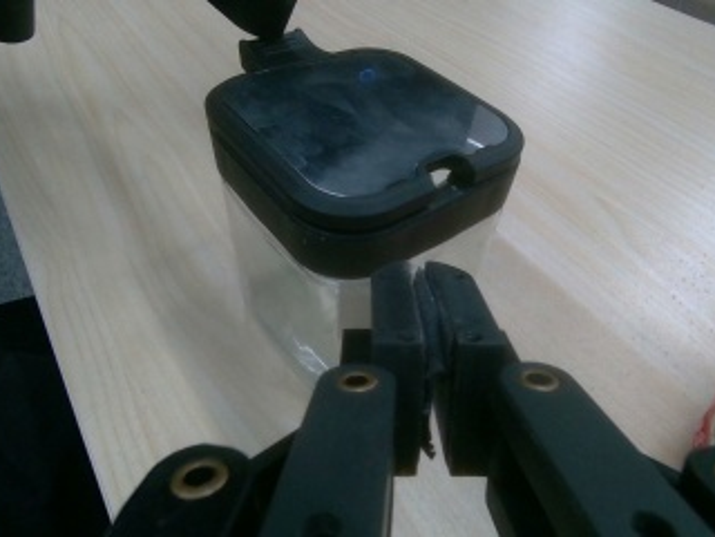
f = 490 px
Camera distance of the black lid at (365, 144)?
123 mm or so.
Along the viewing direction, how far away is the point at (380, 401)?
Around 65 mm.
For this image, determine the depth of the point at (463, 142).
About 125 mm.
Depth estimate for the point at (280, 370), please.
179 mm or so.
Along the viewing direction, how far away is the point at (304, 236)?
The camera is 115 mm from the point at (304, 236).
How far does the point at (528, 336) lie from the point of view of this shot?
196 mm or so.
